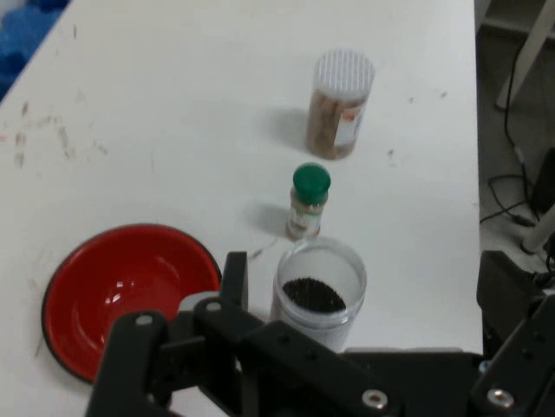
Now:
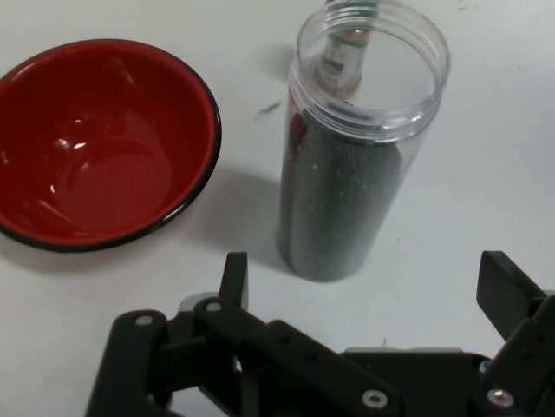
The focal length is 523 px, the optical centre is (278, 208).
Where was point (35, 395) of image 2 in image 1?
out of view
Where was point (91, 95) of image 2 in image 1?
[126, 261]
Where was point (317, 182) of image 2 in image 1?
hidden
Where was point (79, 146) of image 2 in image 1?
[116, 300]
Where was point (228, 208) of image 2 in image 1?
hidden
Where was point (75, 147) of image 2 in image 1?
[113, 301]
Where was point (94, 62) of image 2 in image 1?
[129, 240]
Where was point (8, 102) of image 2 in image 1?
[69, 276]
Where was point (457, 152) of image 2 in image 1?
[393, 283]
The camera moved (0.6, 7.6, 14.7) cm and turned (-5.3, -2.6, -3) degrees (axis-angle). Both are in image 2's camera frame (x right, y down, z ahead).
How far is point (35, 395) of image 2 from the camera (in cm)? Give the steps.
Same point in image 1: out of view, so can't triangulate
Depth: about 31.1 cm
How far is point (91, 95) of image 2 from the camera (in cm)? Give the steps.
Same point in image 1: (126, 261)
Lens distortion: small
With the camera's turn undone = (126, 261) rotated by (5.3, 2.6, 3) degrees = (151, 205)
Shift in y = 205 - 95 = 110 px
Pixels from centre = 205 - 208 = -3 px
Depth = (focal length * move down - pixels from centre * move ahead) / shift = (523 * 7.6 - (-3) * 14.7) / 110 = (3974.8 - (-44.1)) / 110 = 4018.9 / 110 = 36.5 cm
